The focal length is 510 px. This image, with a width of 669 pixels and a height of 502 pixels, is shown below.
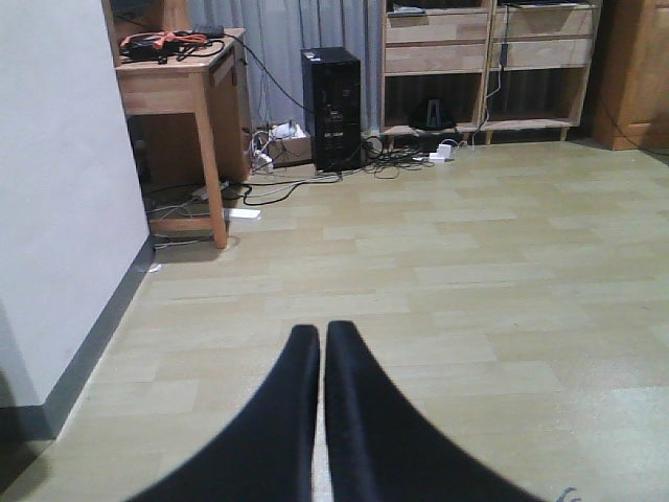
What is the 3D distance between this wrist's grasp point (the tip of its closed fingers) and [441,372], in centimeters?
126.6

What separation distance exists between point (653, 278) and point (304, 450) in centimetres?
212.8

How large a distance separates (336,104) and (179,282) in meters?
1.467

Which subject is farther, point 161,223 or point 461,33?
point 461,33

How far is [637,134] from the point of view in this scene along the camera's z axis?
304.3 centimetres

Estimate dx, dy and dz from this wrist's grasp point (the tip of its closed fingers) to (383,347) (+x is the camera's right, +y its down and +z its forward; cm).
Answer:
(16.4, 28.8, 127.5)

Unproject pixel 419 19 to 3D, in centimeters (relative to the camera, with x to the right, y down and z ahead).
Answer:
(54.5, -117.9, 291.0)

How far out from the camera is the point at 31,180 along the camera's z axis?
4.056 feet

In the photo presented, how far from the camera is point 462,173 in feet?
8.371

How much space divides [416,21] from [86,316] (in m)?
2.339

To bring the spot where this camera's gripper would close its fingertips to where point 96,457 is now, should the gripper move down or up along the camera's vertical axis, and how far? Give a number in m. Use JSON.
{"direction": "down", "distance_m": 0.458}

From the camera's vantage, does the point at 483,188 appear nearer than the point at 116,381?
No

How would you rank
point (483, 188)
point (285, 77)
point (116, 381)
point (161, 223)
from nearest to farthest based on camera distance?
1. point (116, 381)
2. point (161, 223)
3. point (483, 188)
4. point (285, 77)

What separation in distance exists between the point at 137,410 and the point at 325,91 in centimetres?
196.4

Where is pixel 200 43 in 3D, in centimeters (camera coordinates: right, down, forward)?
(-49.3, -75.3, 209.7)

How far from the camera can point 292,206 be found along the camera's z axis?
2.278 m

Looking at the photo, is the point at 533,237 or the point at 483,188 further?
the point at 483,188

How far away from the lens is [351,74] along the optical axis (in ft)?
8.946

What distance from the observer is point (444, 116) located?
2.869 m

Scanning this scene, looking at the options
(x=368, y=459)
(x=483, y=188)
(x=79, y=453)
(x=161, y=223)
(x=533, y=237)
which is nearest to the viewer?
(x=368, y=459)

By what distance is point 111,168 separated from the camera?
1.719 meters

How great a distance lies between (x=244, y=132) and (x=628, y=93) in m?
2.174

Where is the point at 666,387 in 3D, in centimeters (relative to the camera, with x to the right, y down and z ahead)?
(81.7, 37.5, 123.6)

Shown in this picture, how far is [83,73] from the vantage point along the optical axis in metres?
1.542

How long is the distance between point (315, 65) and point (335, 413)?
273.8cm

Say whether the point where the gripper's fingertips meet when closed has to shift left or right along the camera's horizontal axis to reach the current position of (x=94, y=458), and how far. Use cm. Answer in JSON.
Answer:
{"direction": "left", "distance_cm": 48.7}

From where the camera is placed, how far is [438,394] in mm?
1241
